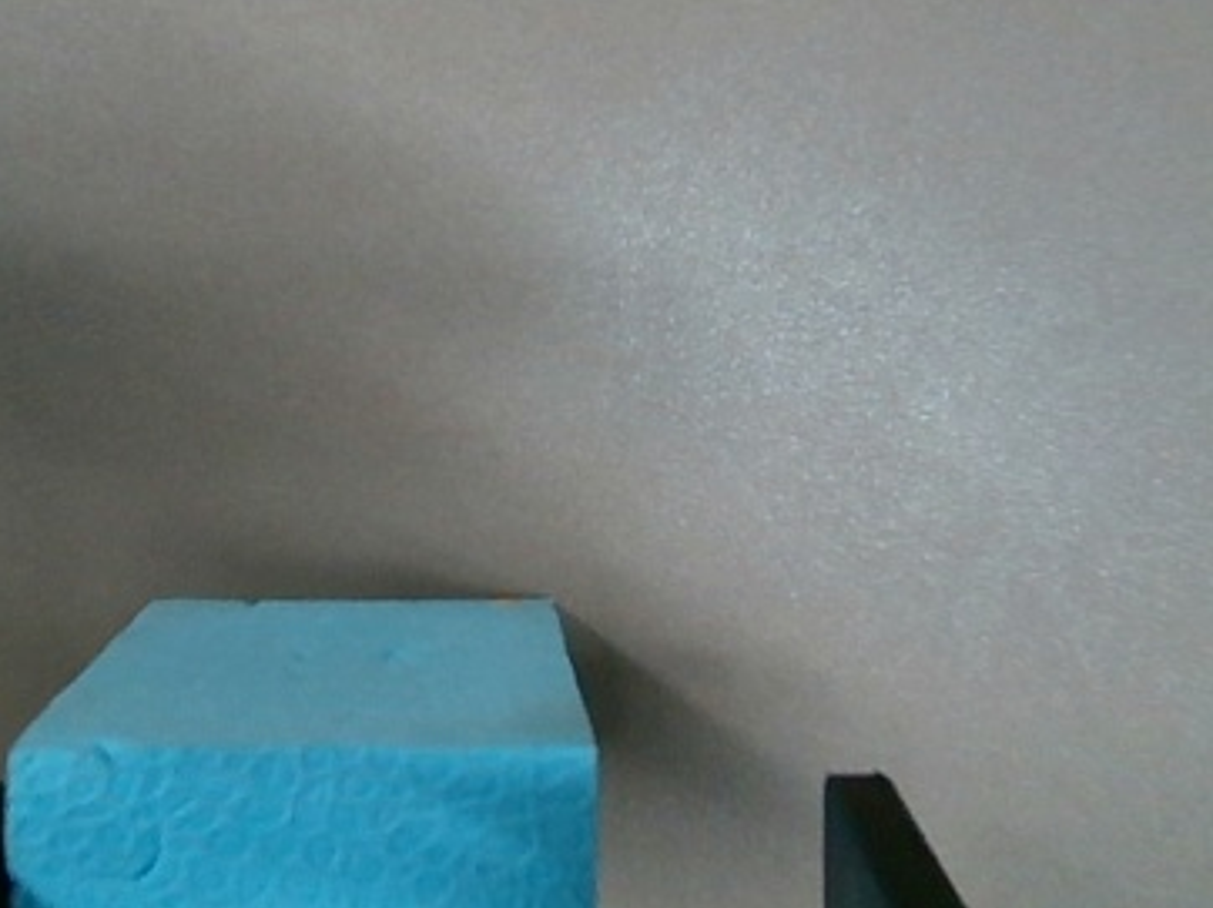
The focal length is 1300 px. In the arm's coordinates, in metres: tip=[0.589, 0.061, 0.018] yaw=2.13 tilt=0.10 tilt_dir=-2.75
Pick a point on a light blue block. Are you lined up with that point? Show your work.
Light blue block: at (303, 822)
Going straight down, the gripper lands at: (445, 795)
Offset right in the picture ≈ -0.011 m
Offset up in the picture ≈ 0.013 m (measured parallel to the ground, though from here the point appears below the landing spot)
Picture right, in the arm's axes = (cos(yaw), sin(yaw)) = (cos(2.13), sin(2.13)) = (-0.531, 0.848)
Picture up, in the arm's axes = (-sin(yaw), cos(yaw)) = (-0.848, -0.531)
Move = offset right × picture right + offset up × picture up = -0.011 × (-0.531, 0.848) + 0.013 × (-0.848, -0.531) = (-0.005, -0.016) m
New position = tip + move = (0.589, 0.061) + (-0.005, -0.016) = (0.584, 0.045) m
Length of the move = √((-0.005)² + (-0.016)²) = 0.017 m
Lined up (within 0.02 m)? 0.017 < 0.02, so yes
